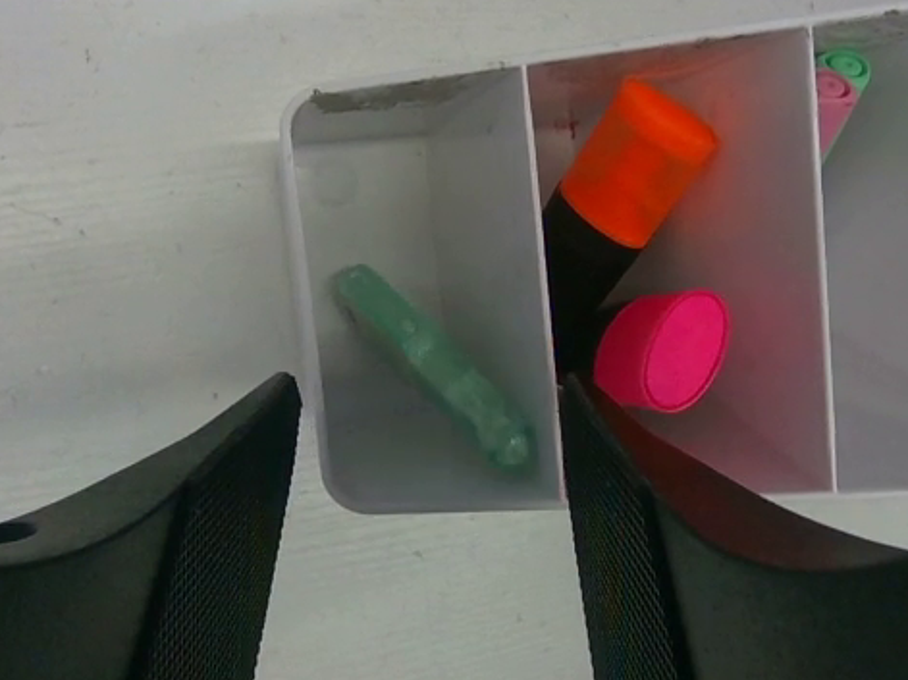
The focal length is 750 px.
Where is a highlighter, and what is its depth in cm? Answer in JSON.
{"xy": [650, 145], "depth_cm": 17.1}
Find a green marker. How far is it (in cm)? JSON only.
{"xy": [448, 370], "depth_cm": 18.3}
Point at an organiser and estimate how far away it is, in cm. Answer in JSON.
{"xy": [419, 178], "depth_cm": 23.6}
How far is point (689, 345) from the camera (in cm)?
14.8
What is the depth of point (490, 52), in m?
0.24
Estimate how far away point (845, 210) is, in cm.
19.1
